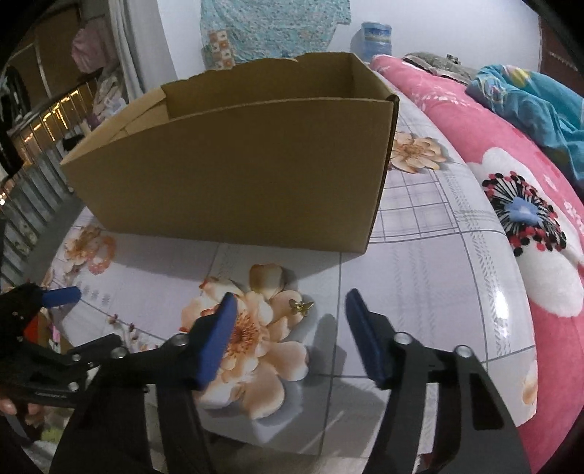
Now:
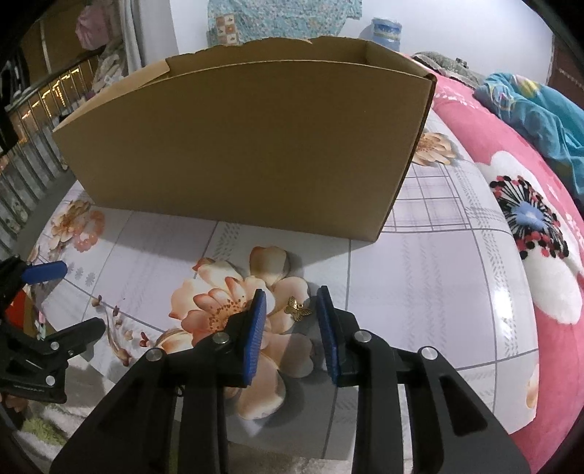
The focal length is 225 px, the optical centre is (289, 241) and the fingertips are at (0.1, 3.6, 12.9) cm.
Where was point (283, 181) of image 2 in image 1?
[274, 204]
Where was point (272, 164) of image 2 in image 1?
[264, 190]
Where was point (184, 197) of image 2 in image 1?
[188, 222]
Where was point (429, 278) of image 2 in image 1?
[418, 284]
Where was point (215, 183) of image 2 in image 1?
[215, 209]
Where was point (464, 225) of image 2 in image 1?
[452, 229]
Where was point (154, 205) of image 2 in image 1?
[160, 229]
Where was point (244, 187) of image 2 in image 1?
[241, 212]
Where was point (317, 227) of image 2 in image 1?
[309, 243]
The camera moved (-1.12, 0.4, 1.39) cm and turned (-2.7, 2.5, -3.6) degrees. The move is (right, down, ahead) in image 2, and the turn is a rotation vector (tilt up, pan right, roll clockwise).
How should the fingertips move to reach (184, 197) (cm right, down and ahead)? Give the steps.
Same point in image 1: (188, 222)
Lens distortion: small
With the camera's turn undone = (188, 222) rotated by (2.7, -2.5, 3.6) degrees = (177, 204)
Parallax in x = 177 − 184 = -7 px, too small to triangulate
Depth by eye ≈ 14.9 cm
Right of the camera ≈ -7.7 cm
Down from the camera ≈ -3.2 cm
Offset = (right, down, depth) − fingertips = (-7.7, -3.2, 14.9) − (0.1, 3.6, 12.9) = (-7.8, -6.8, 2.0) cm
Would the fingertips close on that exact spot? no
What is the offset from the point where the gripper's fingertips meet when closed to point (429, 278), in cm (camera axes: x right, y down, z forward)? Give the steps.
Same point in image 1: (418, 284)
Lens distortion: too large to triangulate
Depth by eye ≈ 12.5 cm
Right of the camera ≈ 9.1 cm
Down from the camera ≈ 2.4 cm
Offset = (right, down, depth) − fingertips = (9.1, 2.4, 12.5) − (0.1, 3.6, 12.9) = (9.0, -1.2, -0.4) cm
Would the fingertips close on that exact spot? no
